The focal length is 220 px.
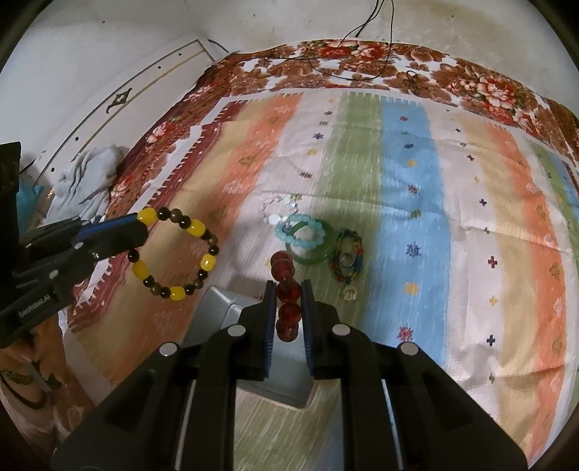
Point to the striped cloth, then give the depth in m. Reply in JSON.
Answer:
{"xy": [409, 203], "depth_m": 0.313}

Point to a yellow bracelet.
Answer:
(176, 254)

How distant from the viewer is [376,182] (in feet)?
1.136

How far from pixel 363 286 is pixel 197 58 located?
4.092 ft

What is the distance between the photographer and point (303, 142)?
1.432ft

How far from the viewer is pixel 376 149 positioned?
1.268 feet

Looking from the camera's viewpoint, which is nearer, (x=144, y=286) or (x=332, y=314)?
(x=332, y=314)

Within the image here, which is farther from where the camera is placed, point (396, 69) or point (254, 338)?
point (396, 69)

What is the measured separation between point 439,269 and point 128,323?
495 millimetres

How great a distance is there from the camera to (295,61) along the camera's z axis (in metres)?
0.687

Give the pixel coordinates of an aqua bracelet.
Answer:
(300, 232)

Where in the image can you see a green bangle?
(317, 254)

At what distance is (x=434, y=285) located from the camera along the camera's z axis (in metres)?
0.243

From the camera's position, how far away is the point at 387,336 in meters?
0.225

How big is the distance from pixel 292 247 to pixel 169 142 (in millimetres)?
548

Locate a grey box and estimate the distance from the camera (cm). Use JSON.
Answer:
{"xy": [221, 304], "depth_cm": 25.5}

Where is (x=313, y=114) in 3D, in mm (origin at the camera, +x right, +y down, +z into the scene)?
(58, -295, 490)

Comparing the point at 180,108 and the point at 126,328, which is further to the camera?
the point at 180,108

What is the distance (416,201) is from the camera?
312 mm

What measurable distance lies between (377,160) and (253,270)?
11.40 inches

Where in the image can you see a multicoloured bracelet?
[347,257]

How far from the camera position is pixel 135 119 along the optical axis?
0.651 m

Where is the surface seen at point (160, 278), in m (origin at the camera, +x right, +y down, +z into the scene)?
(-0.217, 0.073, 0.325)
